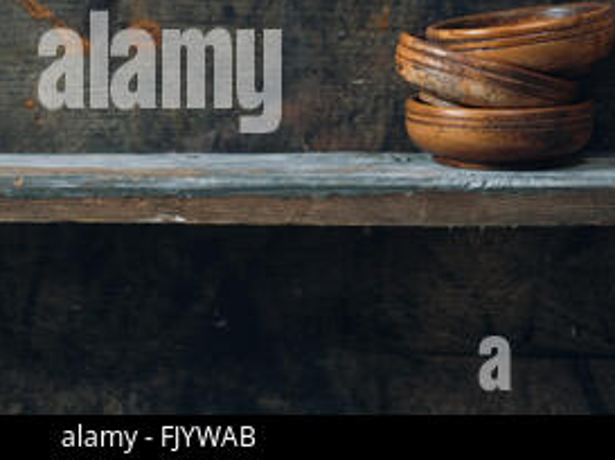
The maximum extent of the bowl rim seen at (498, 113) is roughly 5 inches.
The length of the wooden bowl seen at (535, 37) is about 5 inches.
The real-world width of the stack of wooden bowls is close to 6 inches.
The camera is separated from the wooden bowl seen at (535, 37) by 36 inches.
